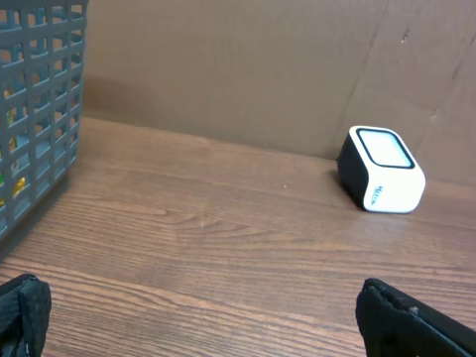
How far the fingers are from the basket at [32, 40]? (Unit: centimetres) 24.5 centimetres
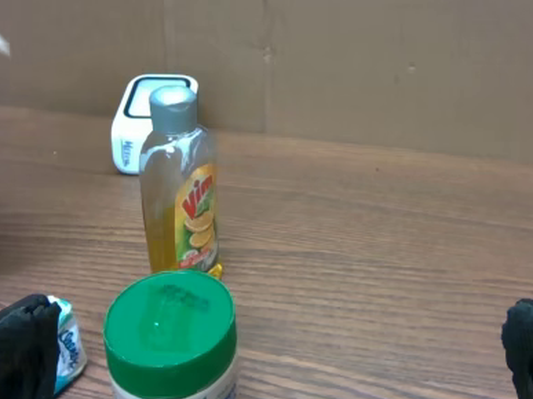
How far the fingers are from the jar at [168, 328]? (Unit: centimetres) 14.2 centimetres
